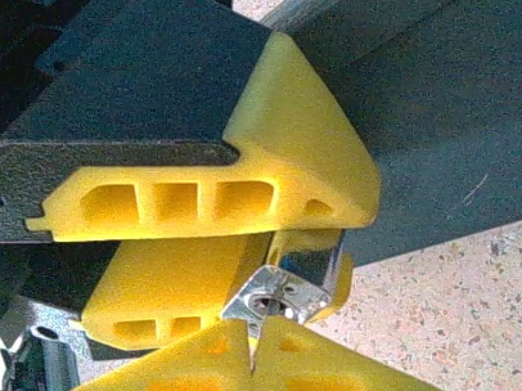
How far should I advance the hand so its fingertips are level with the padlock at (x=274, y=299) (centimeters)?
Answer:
Around 1.1 centimeters.
